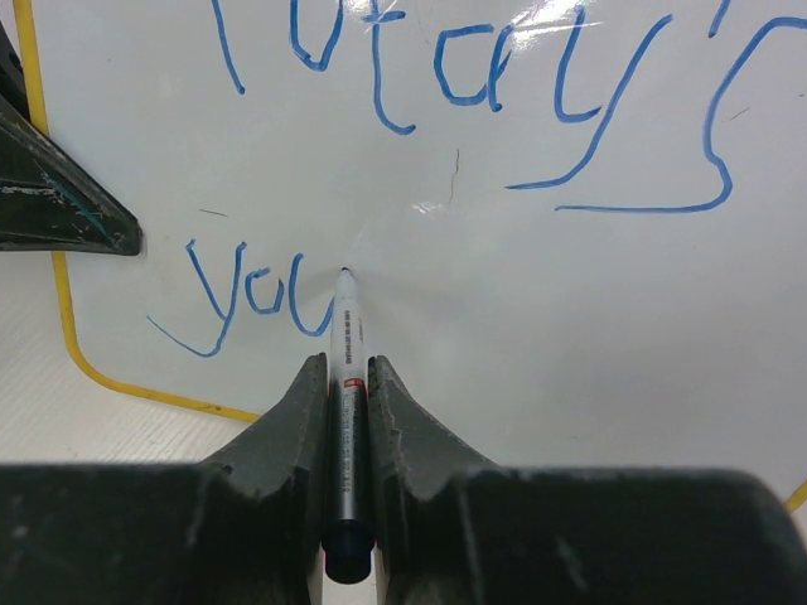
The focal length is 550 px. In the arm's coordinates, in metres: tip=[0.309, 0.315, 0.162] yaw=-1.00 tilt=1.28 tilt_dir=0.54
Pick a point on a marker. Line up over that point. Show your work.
Marker: at (348, 536)
Going straight down, the gripper lands at: (349, 365)
Gap right in the image ~ -0.004 m
Gap up in the image ~ -0.043 m
Image right, in the arm's axes = (cos(yaw), sin(yaw)) = (cos(-1.00), sin(-1.00)) = (0.540, -0.841)
Image up, in the arm's axes = (-sin(yaw), cos(yaw)) = (0.841, 0.540)
Move = gap right * image right + gap up * image up = -0.004 * (0.540, -0.841) + (-0.043) * (0.841, 0.540) = (-0.038, -0.020) m
New position = tip + move = (0.309, 0.315) + (-0.038, -0.020) = (0.271, 0.295) m
Length of the move = sqrt((-0.038)**2 + (-0.020)**2) = 0.043 m
Lined up before moving (within 0.02 m)? 0.043 >= 0.02, so no
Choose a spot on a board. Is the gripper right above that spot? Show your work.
Board: at (586, 177)
Going straight down, the gripper lands at: (349, 365)
Gap right in the image ~ 0.078 m
Gap up in the image ~ 0.066 m
Image right, in the arm's axes = (cos(yaw), sin(yaw)) = (cos(-1.00), sin(-1.00)) = (0.540, -0.841)
Image up, in the arm's axes = (-sin(yaw), cos(yaw)) = (0.841, 0.540)
Move = gap right * image right + gap up * image up = 0.078 * (0.540, -0.841) + 0.066 * (0.841, 0.540) = (0.098, -0.030) m
New position = tip + move = (0.309, 0.315) + (0.098, -0.030) = (0.407, 0.285) m
Length of the move = sqrt(0.098**2 + (-0.030)**2) = 0.102 m
Lined up (within 0.02 m)? 0.102 >= 0.02, so no
